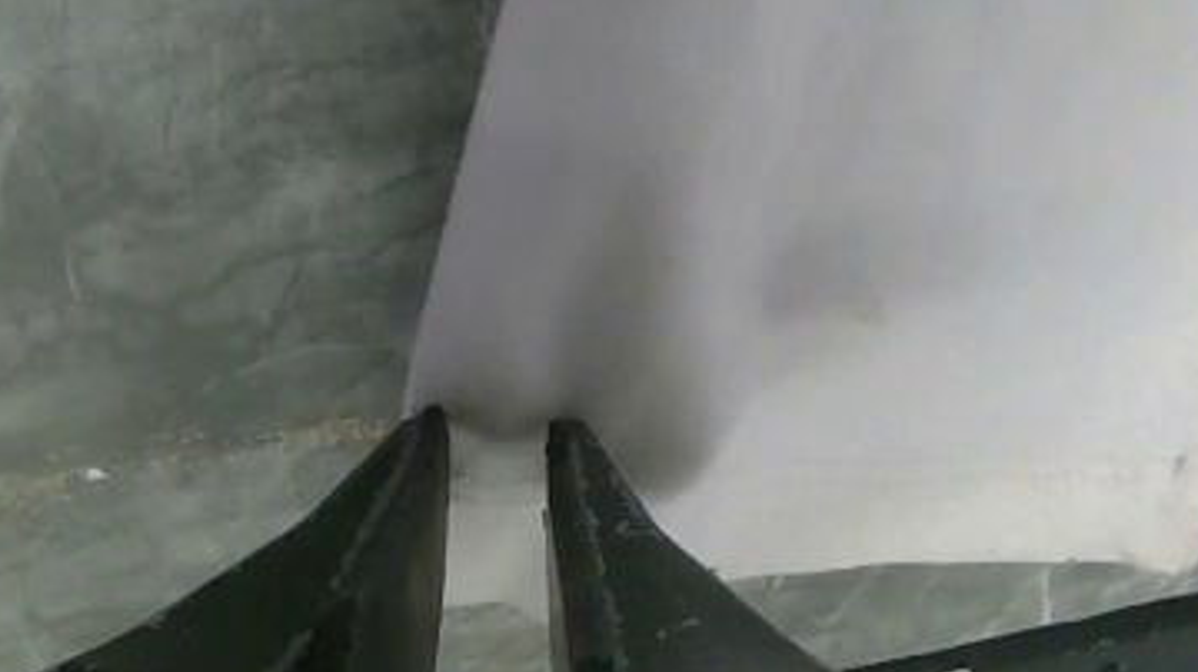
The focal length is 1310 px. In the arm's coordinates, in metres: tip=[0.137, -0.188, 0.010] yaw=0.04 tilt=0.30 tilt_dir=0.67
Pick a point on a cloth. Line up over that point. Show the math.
Cloth: at (1049, 84)
Where the gripper would land: (488, 429)
Error right in the picture ≈ 0.059 m
Error up in the picture ≈ 0.041 m
Picture right, in the arm's axes = (cos(yaw), sin(yaw)) = (cos(0.04), sin(0.04)) = (0.999, 0.040)
Picture up, in the arm's axes = (-sin(yaw), cos(yaw)) = (-0.040, 0.999)
Move = error right × picture right + error up × picture up = 0.059 × (0.999, 0.040) + 0.041 × (-0.040, 0.999) = (0.057, 0.043) m
Target = tip + move = (0.137, -0.188) + (0.057, 0.043) = (0.194, -0.145) m
Distance to move = √(0.057² + 0.043²) = 0.071 m
Already lined up (within 0.02 m)? 0.071 ≥ 0.02, so no
